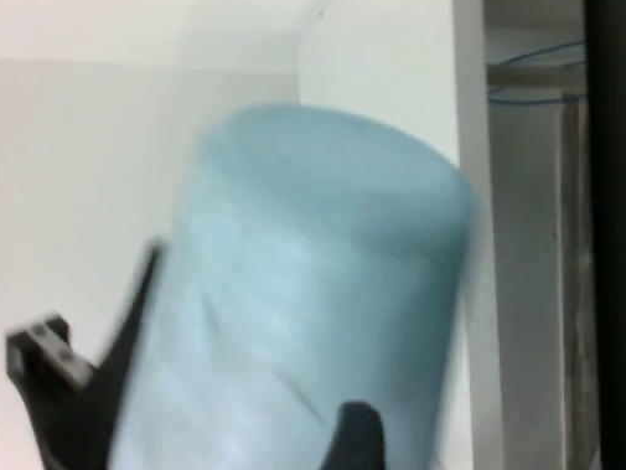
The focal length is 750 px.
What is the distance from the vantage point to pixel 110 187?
45.86 inches

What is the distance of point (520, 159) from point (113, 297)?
0.958 metres

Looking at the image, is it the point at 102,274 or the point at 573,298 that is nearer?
the point at 102,274

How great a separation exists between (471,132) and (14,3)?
23.03 inches

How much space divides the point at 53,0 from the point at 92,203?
0.327m

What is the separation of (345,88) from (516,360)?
0.926m

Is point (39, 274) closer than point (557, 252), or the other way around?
point (39, 274)

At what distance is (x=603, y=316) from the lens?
2.026 feet

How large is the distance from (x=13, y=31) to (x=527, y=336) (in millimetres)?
1239

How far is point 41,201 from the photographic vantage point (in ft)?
3.676

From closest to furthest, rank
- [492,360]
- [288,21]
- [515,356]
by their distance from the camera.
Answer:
[492,360] < [288,21] < [515,356]

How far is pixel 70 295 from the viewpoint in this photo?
3.731 feet

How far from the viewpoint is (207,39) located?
111.3 centimetres

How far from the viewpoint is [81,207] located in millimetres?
1146

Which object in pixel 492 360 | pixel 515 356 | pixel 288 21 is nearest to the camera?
pixel 492 360

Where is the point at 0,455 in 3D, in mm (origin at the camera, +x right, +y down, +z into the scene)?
(-454, 322, 1085)

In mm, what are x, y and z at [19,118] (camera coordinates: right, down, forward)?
(-433, -172, 1108)

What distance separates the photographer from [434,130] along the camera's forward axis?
793mm

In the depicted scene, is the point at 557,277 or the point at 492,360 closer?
the point at 492,360

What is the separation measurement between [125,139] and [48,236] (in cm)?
19.0

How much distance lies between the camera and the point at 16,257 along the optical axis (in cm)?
110.4

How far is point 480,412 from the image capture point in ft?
2.395

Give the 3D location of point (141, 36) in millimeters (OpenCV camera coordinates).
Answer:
(-244, -283, 1077)
